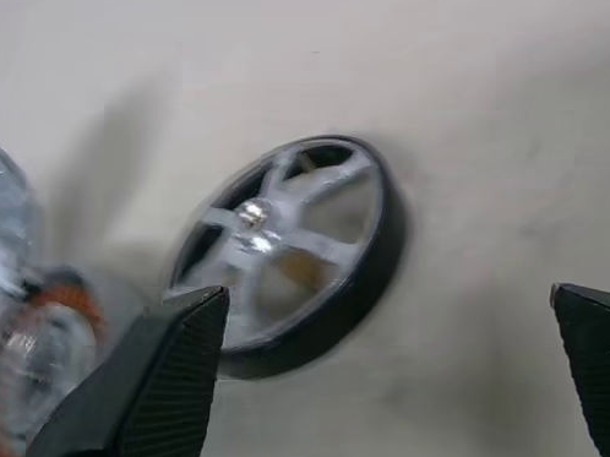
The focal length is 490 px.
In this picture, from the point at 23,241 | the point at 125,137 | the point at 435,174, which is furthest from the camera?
the point at 125,137

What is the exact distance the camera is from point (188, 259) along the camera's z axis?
0.169m

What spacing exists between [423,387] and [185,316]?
0.246ft

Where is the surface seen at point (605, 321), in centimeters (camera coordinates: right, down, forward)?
(5.1, 1.6, 7.8)

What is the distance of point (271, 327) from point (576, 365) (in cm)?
7.3

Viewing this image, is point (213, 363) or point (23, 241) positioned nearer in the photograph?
point (213, 363)

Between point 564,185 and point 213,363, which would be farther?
point 564,185

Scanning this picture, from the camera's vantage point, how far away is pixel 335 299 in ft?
0.396

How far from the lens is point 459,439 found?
0.109 m

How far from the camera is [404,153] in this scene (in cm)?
16.5

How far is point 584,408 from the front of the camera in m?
0.085

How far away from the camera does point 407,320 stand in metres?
0.139

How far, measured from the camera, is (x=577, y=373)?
0.289 feet

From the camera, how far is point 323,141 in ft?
0.542

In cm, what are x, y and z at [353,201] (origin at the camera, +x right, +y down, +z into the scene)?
(1.6, -0.9, 15.5)

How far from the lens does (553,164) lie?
13.4cm

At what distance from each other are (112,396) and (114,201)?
0.693 ft

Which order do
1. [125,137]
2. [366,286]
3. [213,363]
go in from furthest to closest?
[125,137] → [366,286] → [213,363]

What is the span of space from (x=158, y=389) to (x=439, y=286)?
0.305ft

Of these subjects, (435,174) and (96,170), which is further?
(96,170)

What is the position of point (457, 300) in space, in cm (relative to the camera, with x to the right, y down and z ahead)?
(4.3, 2.0, 13.2)

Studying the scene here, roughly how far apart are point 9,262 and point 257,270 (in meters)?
0.126

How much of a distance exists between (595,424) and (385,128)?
11.9cm
